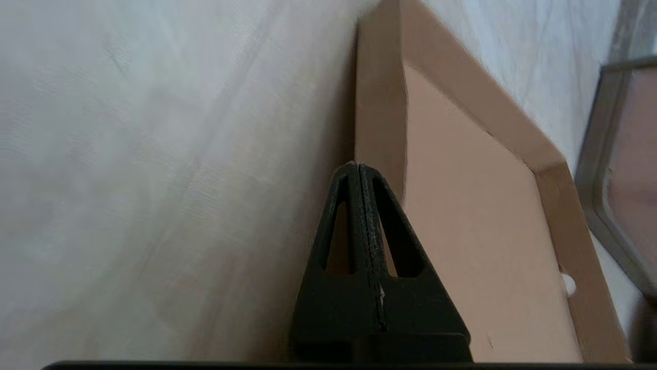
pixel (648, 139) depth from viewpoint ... 47 centimetres.
